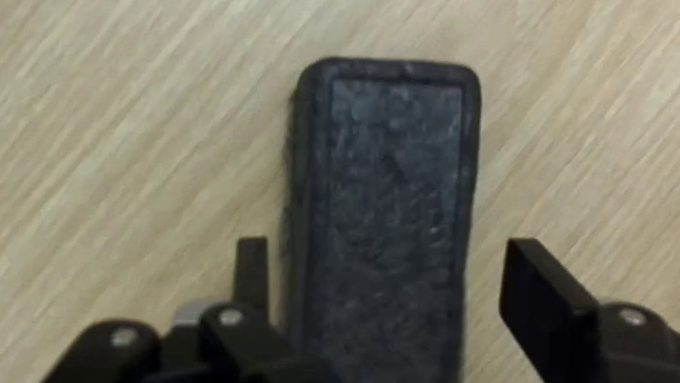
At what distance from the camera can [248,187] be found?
7.86 inches

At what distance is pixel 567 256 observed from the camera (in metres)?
0.221

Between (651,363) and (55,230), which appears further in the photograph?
(55,230)

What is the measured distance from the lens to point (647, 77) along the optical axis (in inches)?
8.53

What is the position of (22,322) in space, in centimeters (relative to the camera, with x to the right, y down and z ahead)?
(-9.7, 4.0, 19.3)

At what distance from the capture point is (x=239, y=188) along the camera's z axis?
199 mm

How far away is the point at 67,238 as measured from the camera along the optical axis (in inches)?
7.57

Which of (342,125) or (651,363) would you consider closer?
(651,363)

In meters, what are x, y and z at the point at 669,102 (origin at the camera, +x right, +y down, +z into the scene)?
(0.100, -0.027, 0.219)

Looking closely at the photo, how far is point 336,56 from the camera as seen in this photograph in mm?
188

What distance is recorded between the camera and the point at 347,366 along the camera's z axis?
0.190m

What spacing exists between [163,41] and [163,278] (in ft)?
0.232

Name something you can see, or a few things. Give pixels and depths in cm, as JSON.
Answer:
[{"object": "round wooden table", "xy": [66, 99], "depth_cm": 18.7}, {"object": "black eraser", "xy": [389, 191], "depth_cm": 18.8}]

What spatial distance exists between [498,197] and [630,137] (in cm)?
4.5

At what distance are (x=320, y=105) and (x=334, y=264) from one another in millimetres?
44

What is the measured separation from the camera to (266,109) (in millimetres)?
197

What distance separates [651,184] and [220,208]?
135 millimetres

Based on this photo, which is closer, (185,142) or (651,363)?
(651,363)
